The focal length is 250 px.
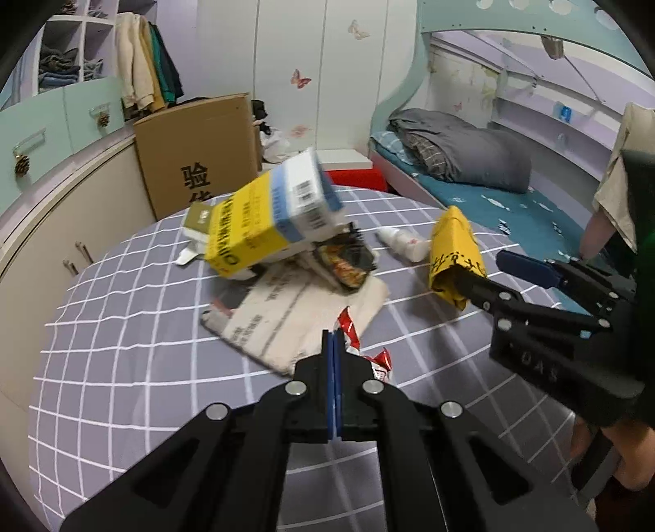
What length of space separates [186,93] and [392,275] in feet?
5.265

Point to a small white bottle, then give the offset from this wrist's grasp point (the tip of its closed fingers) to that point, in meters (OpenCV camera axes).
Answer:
[403, 243], offset (0.071, -0.065, 0.101)

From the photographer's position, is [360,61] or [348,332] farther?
[360,61]

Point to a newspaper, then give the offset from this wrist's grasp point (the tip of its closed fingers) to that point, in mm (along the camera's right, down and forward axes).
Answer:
(295,310), offset (-23, -10, 40)

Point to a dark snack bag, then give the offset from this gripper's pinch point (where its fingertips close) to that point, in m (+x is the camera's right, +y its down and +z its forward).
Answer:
[348,265], offset (0.014, -0.041, 0.051)

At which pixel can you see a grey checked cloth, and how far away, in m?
(123, 327), 0.162 m

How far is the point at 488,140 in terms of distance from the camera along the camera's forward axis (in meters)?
1.103

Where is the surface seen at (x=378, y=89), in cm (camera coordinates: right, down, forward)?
(32.1, -123.3, 132.4)

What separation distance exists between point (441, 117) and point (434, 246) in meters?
1.693

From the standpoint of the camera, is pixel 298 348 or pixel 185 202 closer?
pixel 298 348

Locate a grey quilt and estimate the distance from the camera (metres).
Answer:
[463,155], 1.077 metres

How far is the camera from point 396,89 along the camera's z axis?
1331 millimetres

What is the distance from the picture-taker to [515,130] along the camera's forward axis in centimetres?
135.9

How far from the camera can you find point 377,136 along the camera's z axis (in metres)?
1.502

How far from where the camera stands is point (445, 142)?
3.562ft

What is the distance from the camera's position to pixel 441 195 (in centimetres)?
105.2

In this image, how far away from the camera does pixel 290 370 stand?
0.476 feet

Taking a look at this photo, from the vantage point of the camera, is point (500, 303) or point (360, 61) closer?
point (500, 303)

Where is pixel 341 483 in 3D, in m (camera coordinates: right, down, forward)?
(0.007, 0.115, 0.103)

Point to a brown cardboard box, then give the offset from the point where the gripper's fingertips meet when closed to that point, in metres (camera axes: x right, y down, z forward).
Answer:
[197,155], offset (-0.483, -0.470, 0.622)

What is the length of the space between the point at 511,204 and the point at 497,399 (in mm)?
1395

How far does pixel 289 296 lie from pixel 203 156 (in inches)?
33.58

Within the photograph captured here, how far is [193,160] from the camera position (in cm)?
75.9
